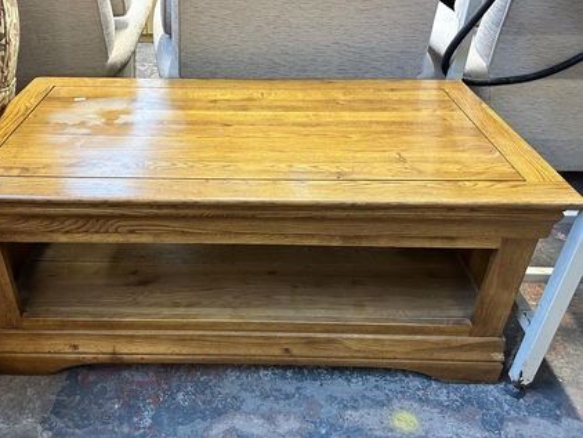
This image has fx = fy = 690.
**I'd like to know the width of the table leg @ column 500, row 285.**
0.08 m

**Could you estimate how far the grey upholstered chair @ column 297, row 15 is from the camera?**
1.82 m

